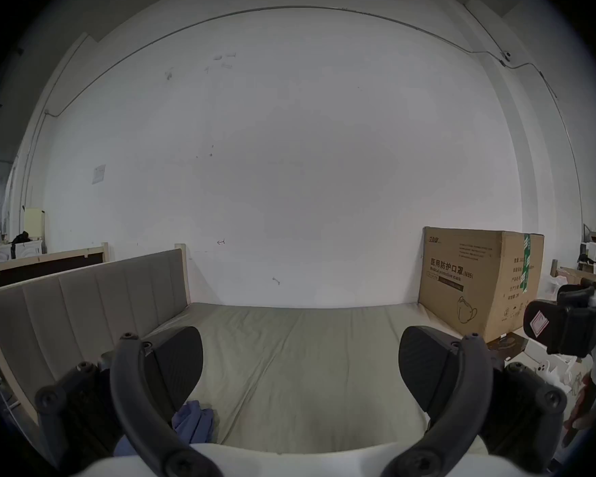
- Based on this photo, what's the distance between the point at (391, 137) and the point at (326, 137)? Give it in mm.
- Close to 427 millimetres.
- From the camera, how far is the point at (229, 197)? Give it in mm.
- About 1080 millimetres.
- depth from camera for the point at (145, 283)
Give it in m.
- 0.702 metres from the camera.
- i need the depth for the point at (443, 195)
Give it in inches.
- I'd estimate 41.1 inches.
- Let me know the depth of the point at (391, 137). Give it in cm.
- 102.8 centimetres.
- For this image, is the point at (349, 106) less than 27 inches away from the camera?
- no
